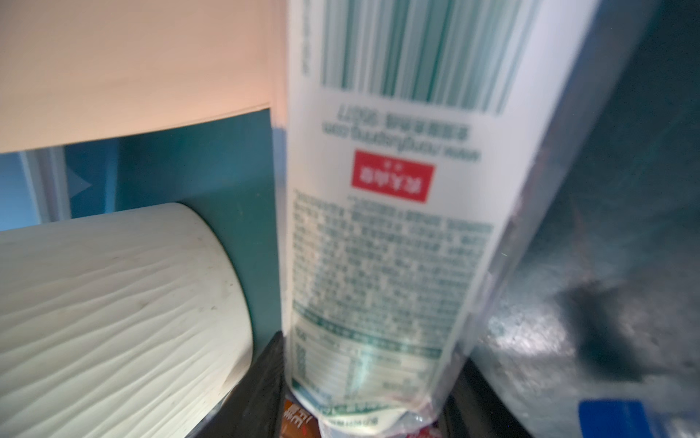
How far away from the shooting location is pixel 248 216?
21.2cm

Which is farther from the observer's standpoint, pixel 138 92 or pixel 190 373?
pixel 190 373

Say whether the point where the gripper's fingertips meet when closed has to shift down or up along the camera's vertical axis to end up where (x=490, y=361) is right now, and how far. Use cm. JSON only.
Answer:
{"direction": "down", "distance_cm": 2.3}

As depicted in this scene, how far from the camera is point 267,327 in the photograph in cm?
23.7

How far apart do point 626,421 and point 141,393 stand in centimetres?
25.8

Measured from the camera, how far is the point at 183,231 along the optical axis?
0.778 feet

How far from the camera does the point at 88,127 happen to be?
0.078 metres

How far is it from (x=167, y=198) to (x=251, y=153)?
19.2 cm

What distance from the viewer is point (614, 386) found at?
9.5 centimetres

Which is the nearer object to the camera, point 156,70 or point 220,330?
point 156,70

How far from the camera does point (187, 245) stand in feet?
0.752

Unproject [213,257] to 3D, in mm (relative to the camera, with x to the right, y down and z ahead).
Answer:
(-132, 51, 236)

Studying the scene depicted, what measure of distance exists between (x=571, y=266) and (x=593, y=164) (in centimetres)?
3.7

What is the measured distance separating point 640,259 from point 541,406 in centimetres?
7.5

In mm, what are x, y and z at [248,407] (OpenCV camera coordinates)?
(-26, 49, 63)

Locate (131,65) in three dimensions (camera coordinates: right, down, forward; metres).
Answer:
(-0.061, -0.035, 0.068)

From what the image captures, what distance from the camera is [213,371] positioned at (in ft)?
0.714

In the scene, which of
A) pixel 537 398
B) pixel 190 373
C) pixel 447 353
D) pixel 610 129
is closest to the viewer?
pixel 447 353

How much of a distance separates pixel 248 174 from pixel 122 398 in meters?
0.164

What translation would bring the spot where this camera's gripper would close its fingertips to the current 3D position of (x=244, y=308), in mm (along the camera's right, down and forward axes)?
(-105, 49, 148)

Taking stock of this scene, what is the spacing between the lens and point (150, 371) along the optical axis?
178 millimetres

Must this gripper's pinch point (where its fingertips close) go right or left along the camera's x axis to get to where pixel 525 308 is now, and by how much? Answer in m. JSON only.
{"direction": "right", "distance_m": 0.077}

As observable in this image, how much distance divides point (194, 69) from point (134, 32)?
20mm

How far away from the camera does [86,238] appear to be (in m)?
0.194

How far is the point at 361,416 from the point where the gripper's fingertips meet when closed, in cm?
2.3

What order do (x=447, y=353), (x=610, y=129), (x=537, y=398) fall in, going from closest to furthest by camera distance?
(x=447, y=353)
(x=610, y=129)
(x=537, y=398)

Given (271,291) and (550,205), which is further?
(271,291)
